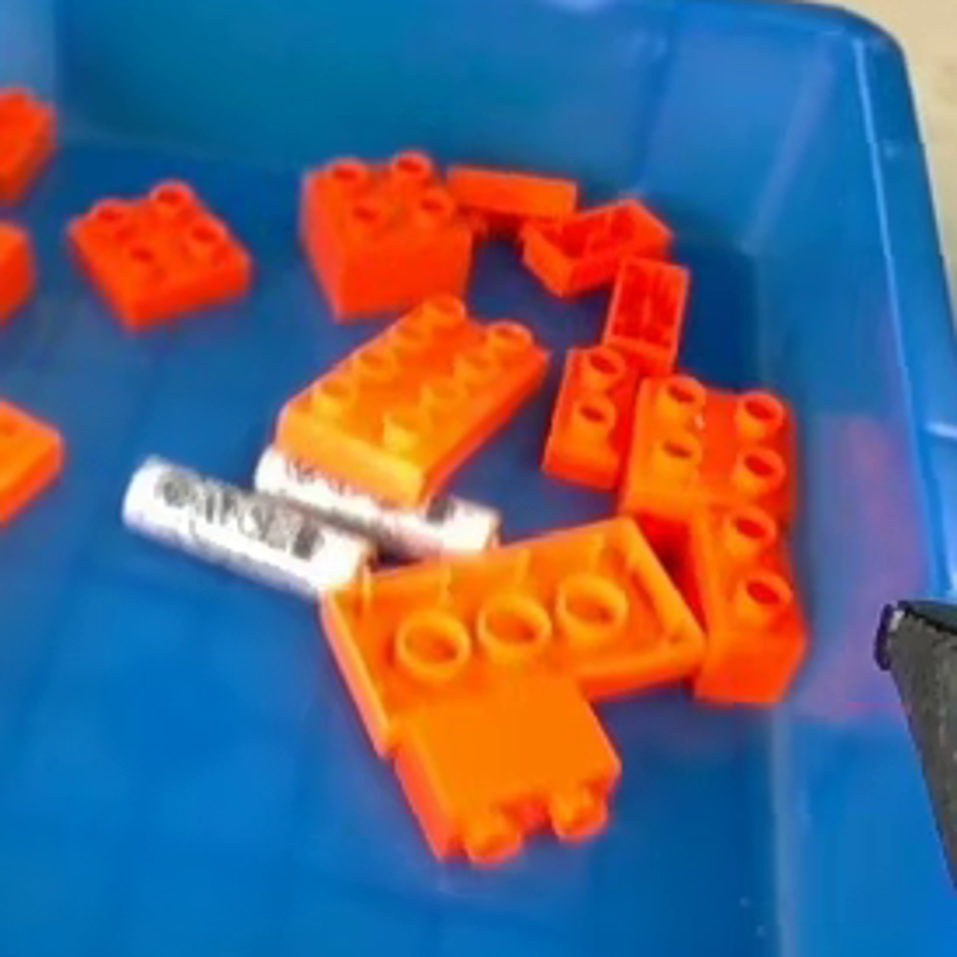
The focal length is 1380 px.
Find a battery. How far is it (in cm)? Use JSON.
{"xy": [183, 508], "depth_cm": 24.6}
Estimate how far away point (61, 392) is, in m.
0.277
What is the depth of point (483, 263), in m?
0.306
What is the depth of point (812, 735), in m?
0.216
